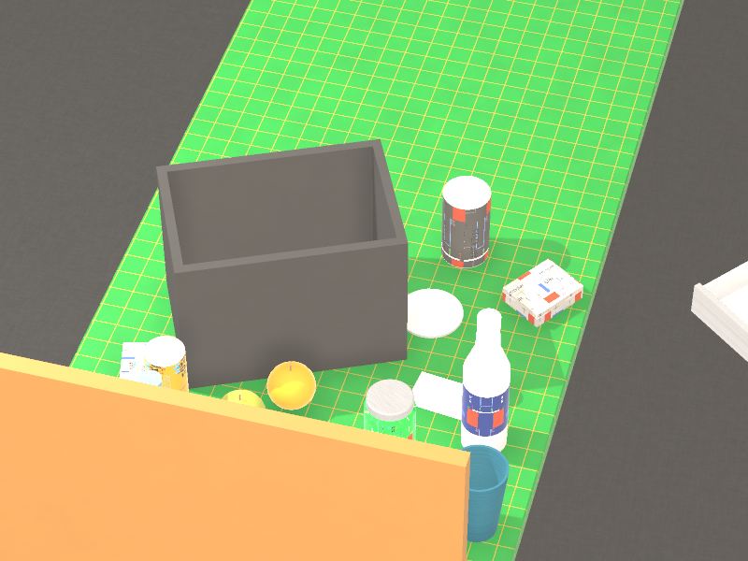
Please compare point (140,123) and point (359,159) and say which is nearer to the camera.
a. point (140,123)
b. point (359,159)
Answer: b.
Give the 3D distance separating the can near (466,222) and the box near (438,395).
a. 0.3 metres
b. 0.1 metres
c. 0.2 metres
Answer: a.
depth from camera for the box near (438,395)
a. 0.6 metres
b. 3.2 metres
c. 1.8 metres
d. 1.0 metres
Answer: b.
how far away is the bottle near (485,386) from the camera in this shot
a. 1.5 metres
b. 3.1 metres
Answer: b.
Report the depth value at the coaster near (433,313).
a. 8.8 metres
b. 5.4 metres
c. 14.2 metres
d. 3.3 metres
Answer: d.
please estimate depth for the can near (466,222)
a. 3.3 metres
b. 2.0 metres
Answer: a.
